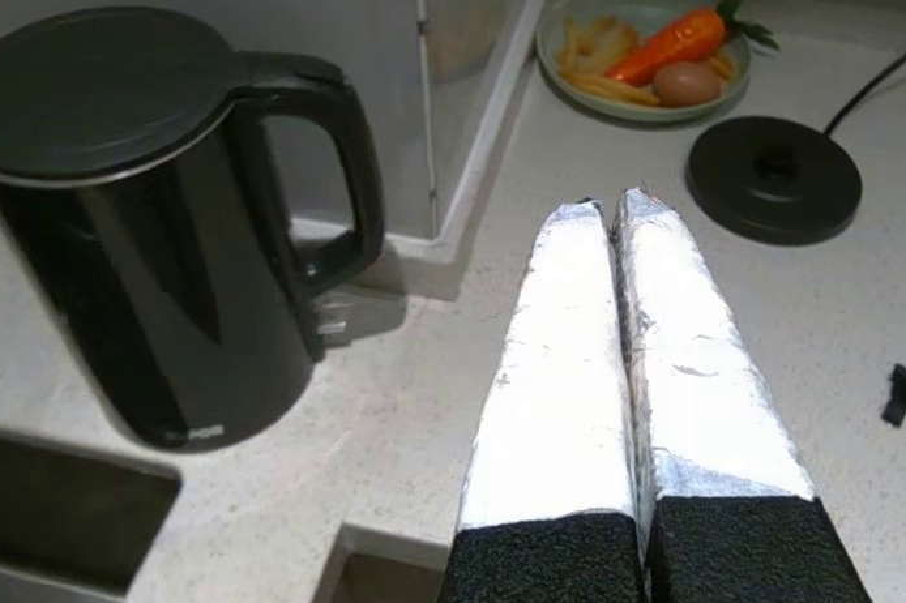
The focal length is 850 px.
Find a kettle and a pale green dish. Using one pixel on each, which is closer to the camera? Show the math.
Kettle: at (105, 112), depth ≈ 37.2 cm
Pale green dish: at (644, 8), depth ≈ 83.4 cm
Depths: 37.2 < 83.4
Answer: kettle
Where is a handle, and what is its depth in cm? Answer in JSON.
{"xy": [296, 82], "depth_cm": 40.1}
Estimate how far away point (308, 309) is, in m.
0.52
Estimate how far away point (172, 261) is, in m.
0.41
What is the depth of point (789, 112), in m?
0.77
